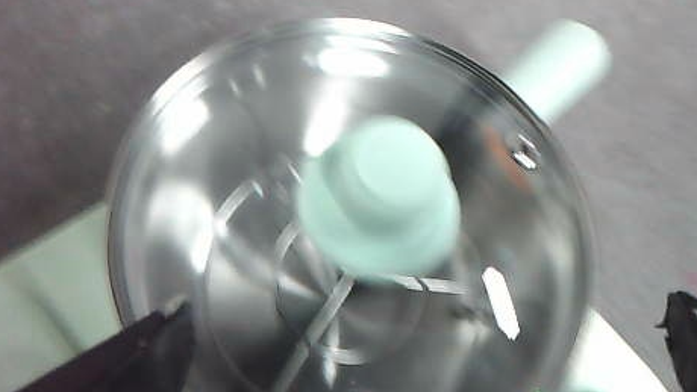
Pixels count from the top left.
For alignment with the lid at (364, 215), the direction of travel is left.
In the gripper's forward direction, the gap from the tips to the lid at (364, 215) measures 69 mm.
